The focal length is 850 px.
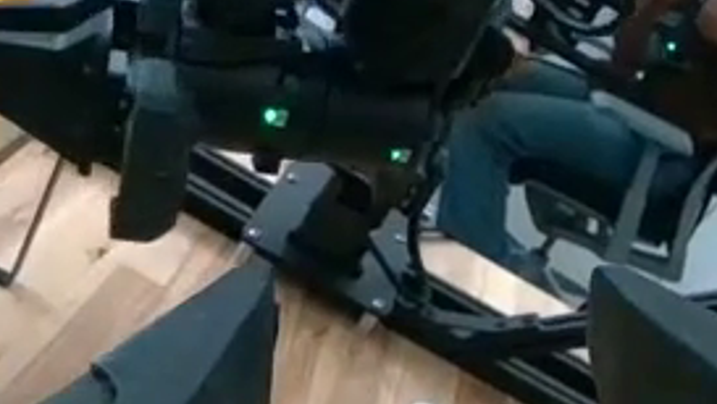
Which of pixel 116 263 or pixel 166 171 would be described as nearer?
pixel 166 171

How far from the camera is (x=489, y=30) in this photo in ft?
1.09

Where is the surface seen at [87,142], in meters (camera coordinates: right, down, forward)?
(-0.108, -0.024, 0.339)

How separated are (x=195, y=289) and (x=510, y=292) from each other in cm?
31.9

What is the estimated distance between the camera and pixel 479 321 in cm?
65.7

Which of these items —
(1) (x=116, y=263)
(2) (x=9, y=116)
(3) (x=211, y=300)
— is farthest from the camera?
(1) (x=116, y=263)

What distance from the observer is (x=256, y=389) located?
0.09 meters

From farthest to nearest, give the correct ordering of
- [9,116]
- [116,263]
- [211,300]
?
1. [116,263]
2. [9,116]
3. [211,300]

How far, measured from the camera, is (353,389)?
0.58 m

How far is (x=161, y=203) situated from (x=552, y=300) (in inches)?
21.26

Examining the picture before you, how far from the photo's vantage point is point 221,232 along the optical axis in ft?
2.15

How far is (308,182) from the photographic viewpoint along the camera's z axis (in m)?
0.72

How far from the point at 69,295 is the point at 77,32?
0.24 meters

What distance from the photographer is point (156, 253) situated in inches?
23.62

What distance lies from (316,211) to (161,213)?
0.30m

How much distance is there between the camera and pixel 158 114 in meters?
0.32

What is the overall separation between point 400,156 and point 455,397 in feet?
1.09

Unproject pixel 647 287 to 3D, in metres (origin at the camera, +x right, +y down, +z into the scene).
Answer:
(0.033, 0.010, 0.098)

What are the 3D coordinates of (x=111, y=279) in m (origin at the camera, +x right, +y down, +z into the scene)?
(-0.160, 0.050, 0.556)

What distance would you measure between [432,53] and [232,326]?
252 millimetres

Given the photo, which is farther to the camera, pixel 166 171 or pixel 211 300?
pixel 166 171

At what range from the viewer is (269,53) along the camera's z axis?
1.081 feet
